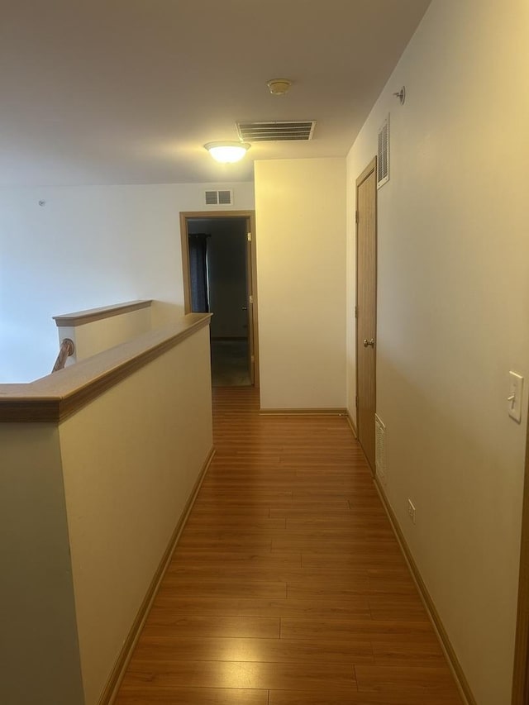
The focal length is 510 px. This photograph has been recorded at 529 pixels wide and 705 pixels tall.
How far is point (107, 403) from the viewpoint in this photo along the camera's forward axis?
1.70 metres

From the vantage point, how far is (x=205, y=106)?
307 cm

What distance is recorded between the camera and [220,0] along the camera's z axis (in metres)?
1.91

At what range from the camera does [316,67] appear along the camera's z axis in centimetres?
254

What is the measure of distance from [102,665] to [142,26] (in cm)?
240

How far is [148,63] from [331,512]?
8.56 ft

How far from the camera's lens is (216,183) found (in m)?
5.82

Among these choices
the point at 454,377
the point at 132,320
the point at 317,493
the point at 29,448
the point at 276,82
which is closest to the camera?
the point at 29,448

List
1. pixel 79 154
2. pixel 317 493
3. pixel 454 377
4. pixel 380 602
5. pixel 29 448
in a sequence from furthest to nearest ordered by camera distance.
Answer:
pixel 79 154 → pixel 317 493 → pixel 380 602 → pixel 454 377 → pixel 29 448

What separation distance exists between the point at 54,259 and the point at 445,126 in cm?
517

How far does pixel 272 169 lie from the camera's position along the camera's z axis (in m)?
4.65

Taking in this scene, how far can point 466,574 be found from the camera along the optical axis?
167 centimetres

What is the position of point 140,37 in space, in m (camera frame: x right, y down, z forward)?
(-0.53, -1.36, 2.19)

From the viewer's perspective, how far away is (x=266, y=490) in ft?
11.0

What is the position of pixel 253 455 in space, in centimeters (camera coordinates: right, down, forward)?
(-9, 82, 399)

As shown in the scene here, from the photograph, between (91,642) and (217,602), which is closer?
(91,642)

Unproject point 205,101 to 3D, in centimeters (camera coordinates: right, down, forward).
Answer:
(-35, -148, 298)

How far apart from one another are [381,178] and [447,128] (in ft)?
3.89

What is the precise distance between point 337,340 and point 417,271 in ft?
8.76

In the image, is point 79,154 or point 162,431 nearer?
point 162,431

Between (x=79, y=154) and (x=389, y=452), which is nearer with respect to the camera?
(x=389, y=452)

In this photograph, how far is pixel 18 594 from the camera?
142cm

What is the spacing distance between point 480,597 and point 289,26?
7.39 feet
